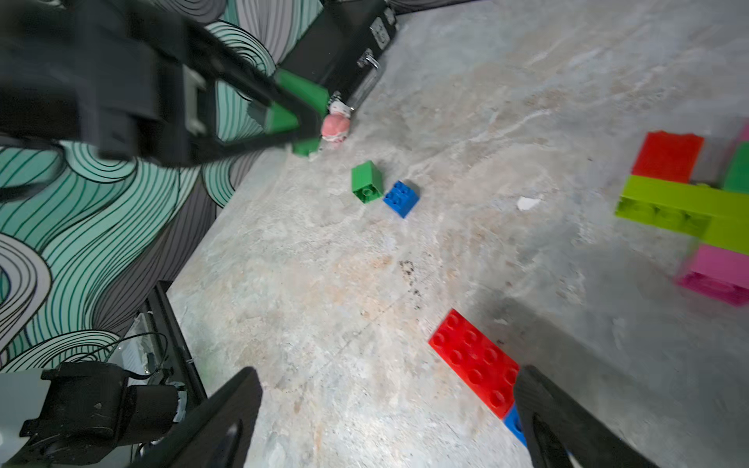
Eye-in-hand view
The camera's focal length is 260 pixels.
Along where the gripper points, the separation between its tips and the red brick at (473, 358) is 6.6 cm.
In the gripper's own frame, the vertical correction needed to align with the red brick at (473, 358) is 6.9 cm down.
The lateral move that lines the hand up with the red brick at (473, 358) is 6.3 cm to the right.
